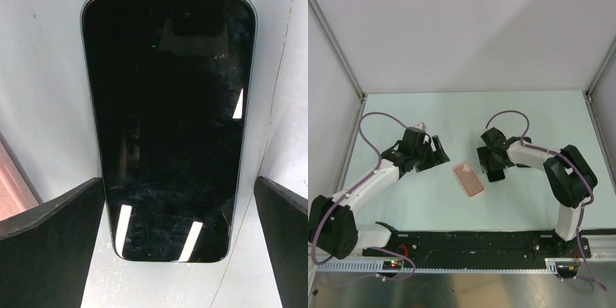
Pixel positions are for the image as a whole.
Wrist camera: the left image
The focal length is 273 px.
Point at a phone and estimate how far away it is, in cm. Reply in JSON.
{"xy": [169, 124], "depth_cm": 13.2}
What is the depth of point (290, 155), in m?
0.14
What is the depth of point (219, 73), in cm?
12.0
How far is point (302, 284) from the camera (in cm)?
9.1
